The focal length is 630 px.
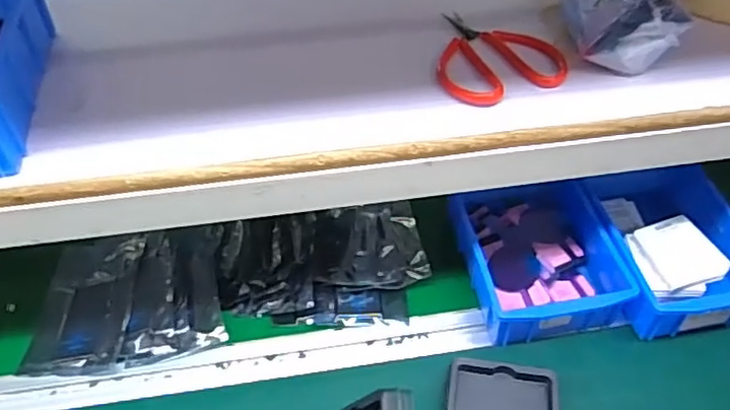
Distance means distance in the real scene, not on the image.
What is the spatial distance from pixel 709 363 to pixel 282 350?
400mm

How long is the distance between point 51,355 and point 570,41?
54.0cm

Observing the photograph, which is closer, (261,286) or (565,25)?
(565,25)

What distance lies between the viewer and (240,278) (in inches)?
24.13

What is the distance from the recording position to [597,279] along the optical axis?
62.1 cm

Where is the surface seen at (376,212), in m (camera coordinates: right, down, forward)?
(0.013, 0.008, 0.688)

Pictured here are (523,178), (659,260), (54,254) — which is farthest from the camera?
(54,254)

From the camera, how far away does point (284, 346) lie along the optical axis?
0.602 metres

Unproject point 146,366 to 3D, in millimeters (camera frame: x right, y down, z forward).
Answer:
(-199, 149, 590)

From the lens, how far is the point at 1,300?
2.041 ft

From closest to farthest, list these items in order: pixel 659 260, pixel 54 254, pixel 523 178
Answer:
1. pixel 523 178
2. pixel 659 260
3. pixel 54 254

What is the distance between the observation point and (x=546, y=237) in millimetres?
651

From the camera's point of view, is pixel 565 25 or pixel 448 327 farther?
pixel 448 327

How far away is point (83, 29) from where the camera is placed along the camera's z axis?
1.850 feet

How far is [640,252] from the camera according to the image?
0.600 meters

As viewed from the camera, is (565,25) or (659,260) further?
(659,260)

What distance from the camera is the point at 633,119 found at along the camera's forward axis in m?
0.461

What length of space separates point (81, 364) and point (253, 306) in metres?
0.161

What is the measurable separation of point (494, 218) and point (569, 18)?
0.752 feet

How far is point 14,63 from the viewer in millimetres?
444

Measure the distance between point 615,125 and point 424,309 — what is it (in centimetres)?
29.7

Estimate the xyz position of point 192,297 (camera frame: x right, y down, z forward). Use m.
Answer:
(-0.163, 0.088, 0.609)

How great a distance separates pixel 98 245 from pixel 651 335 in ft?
1.809
